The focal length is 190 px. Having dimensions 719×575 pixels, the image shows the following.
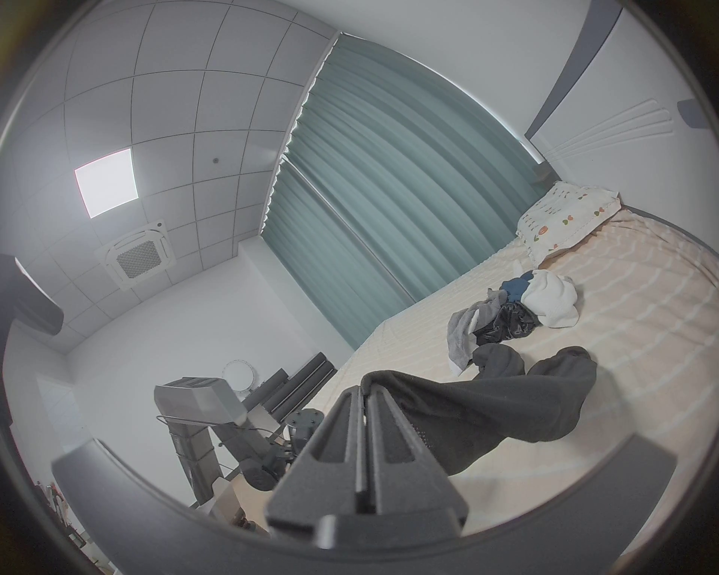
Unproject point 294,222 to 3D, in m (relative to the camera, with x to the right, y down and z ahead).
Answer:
(-0.943, -0.959, 2.700)

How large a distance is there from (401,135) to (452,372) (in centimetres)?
182.1

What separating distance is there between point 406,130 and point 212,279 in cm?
359.4

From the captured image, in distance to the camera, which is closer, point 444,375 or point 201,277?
point 444,375

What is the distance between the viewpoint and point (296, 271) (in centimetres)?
322.6

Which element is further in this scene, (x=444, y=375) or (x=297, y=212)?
(x=297, y=212)

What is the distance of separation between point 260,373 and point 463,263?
3111mm

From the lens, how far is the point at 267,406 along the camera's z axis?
7.215ft

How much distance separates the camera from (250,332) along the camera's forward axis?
2.90 metres

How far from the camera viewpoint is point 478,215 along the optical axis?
140.0 cm

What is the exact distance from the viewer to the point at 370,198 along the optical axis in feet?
6.17

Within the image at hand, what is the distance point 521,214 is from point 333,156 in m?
1.90

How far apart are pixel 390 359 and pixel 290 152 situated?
2.65 metres

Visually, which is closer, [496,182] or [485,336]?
[485,336]

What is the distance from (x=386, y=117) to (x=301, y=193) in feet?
4.71

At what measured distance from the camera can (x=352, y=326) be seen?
3.07 meters

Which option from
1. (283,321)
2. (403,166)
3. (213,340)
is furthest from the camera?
(283,321)

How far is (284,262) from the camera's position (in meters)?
3.33

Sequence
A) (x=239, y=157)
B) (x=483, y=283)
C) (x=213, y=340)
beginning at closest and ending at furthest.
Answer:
(x=483, y=283) → (x=239, y=157) → (x=213, y=340)

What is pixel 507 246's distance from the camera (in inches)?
41.53

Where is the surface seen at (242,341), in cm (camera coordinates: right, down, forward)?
(-187.1, 85.0, 276.6)

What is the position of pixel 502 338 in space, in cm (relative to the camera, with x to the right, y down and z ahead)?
(43.6, 15.3, 49.7)

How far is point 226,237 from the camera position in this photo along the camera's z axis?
276.5cm
